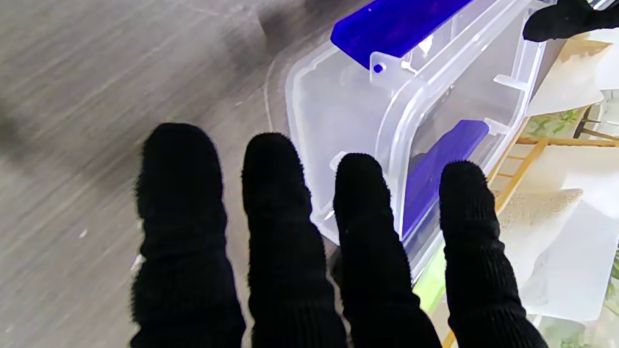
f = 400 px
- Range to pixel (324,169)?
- 18.8 cm.
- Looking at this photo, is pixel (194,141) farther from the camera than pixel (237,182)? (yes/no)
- No.
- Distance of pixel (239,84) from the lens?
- 16.6 cm.
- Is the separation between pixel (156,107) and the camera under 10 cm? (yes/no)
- No.
